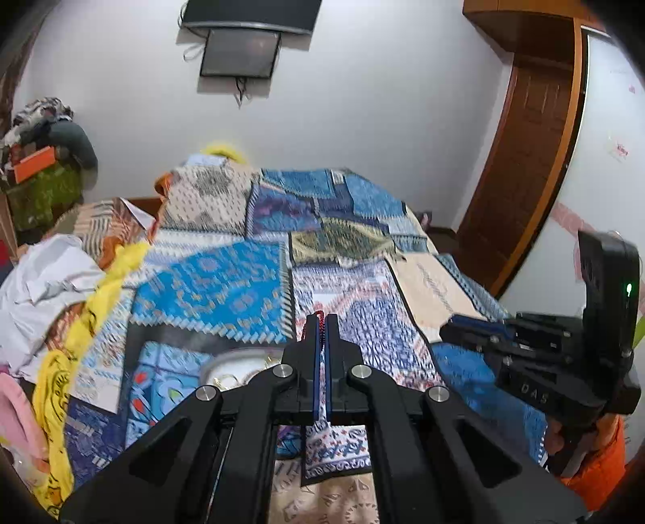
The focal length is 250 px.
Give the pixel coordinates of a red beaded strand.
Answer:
(321, 318)

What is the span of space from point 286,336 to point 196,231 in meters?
0.378

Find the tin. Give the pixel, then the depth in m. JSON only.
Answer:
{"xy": [242, 363], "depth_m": 0.232}

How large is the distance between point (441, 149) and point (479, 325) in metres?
1.952

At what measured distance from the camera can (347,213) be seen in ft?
2.427

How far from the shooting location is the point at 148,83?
84.9 centimetres

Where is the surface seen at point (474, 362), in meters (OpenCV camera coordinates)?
(0.190, 0.130, 0.251)

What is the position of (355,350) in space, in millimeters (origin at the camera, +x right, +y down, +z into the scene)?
(13, 37, 96)

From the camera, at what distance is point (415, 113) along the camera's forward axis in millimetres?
1446

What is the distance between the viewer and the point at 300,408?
0.066 meters

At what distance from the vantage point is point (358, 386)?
74mm

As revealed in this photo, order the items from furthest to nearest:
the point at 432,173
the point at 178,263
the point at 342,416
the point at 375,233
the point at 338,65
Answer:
the point at 432,173
the point at 338,65
the point at 375,233
the point at 178,263
the point at 342,416

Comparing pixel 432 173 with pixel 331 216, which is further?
pixel 432 173

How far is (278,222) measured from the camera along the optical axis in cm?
65.6

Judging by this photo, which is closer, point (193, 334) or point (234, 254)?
point (193, 334)

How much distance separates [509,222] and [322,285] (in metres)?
1.854

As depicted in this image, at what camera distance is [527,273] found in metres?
0.984

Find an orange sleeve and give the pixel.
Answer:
(600, 464)

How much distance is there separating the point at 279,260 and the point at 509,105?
2333 millimetres

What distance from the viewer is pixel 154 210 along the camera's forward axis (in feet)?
2.535
